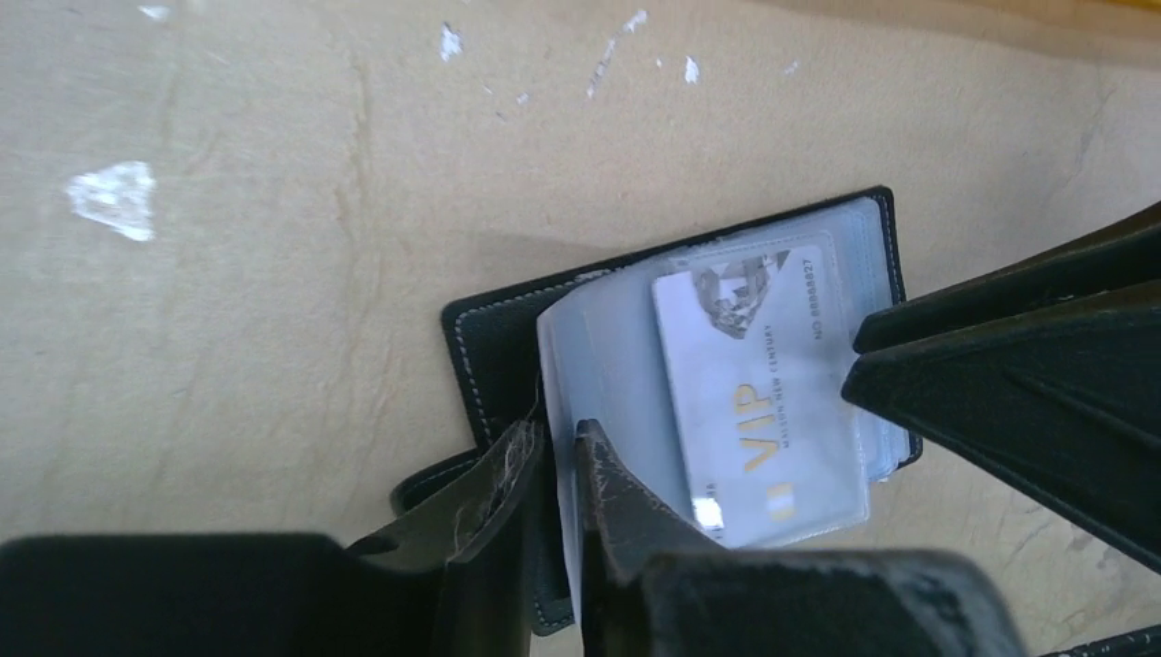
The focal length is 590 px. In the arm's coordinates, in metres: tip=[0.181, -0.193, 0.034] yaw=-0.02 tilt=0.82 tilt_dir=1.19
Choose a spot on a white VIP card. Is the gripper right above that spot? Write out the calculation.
White VIP card: at (756, 331)
Spot straight below the gripper: (548, 426)
Error right in the image ≈ 0.073 m
Error up in the image ≈ 0.023 m
Image right, in the arm's axes = (cos(yaw), sin(yaw)) = (cos(-0.02), sin(-0.02)) = (1.000, -0.020)
Image up, in the arm's axes = (-sin(yaw), cos(yaw)) = (0.020, 1.000)
Move = error right × image right + error up × image up = 0.073 × (1.000, -0.020) + 0.023 × (0.020, 1.000) = (0.073, 0.022) m
Target = tip + move = (0.181, -0.193) + (0.073, 0.022) = (0.254, -0.171) m
Length of the move = √(0.073² + 0.022²) = 0.076 m
Lined up (within 0.02 m)? 0.076 ≥ 0.02, so no
